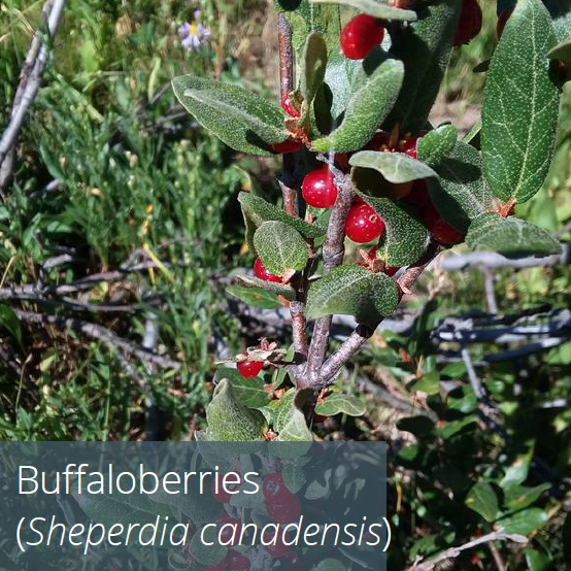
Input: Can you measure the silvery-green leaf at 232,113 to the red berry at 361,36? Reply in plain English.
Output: The silvery-green leaf at 232,113 and the red berry at 361,36 are 0.029 metres apart.
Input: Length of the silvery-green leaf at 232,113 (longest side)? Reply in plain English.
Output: The maximum extent of the silvery-green leaf at 232,113 is roughly 0.026 metres.
